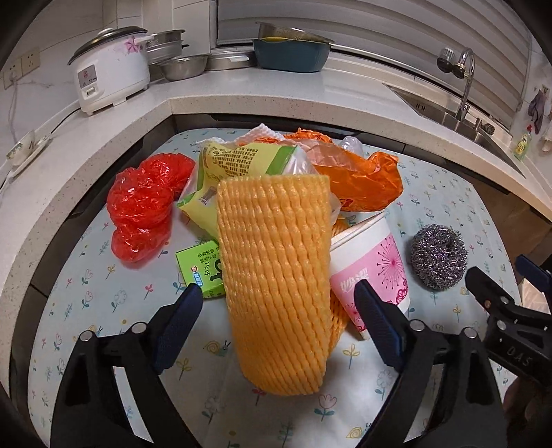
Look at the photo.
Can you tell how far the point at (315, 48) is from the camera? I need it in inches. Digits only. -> 18.6
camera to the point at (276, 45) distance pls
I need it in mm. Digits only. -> 463
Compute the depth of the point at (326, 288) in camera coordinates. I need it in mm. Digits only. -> 93
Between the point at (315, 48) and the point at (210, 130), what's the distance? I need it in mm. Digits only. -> 427
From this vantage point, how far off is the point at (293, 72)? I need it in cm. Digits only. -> 53.3
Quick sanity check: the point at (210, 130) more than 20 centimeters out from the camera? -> Yes
